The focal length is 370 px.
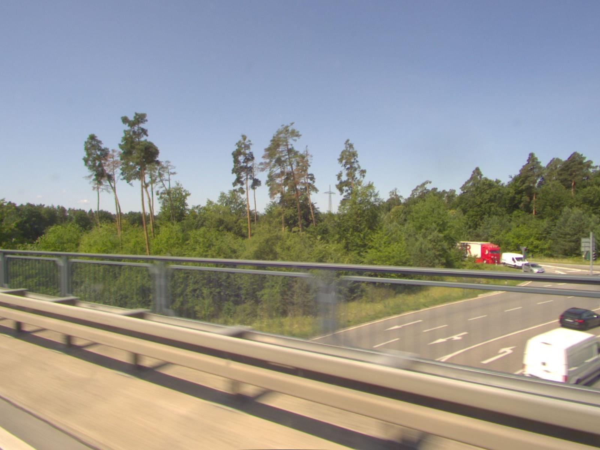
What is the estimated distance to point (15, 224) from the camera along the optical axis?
28.0 m

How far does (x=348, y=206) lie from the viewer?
61585 mm

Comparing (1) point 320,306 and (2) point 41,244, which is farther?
(2) point 41,244

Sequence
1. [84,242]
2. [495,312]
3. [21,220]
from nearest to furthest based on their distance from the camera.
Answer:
[21,220] < [495,312] < [84,242]

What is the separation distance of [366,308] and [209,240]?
64.5ft

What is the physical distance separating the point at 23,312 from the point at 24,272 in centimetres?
312

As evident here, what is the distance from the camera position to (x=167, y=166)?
76175 millimetres

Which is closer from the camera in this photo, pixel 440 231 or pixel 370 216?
pixel 370 216

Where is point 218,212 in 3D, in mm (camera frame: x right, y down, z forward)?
(-17634, -2506, 78773)

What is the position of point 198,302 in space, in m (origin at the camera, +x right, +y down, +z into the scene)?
(-9.65, 7.07, 34.43)

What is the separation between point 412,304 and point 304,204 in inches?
1703

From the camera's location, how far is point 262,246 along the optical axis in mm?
42360

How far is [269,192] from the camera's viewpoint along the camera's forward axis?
55278 millimetres

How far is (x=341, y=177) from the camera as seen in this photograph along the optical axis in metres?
70.6

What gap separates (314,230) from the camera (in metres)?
65.5

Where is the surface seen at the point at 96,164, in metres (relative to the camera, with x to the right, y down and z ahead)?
(-31.25, -8.92, 55.17)

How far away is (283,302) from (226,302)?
236 inches

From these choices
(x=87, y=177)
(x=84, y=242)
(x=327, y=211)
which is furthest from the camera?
(x=87, y=177)

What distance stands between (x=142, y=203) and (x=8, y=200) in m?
19.2

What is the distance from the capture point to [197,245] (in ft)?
150

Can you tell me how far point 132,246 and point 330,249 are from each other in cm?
2740

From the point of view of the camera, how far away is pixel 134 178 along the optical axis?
60751 mm

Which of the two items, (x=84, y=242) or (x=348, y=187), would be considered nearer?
(x=84, y=242)
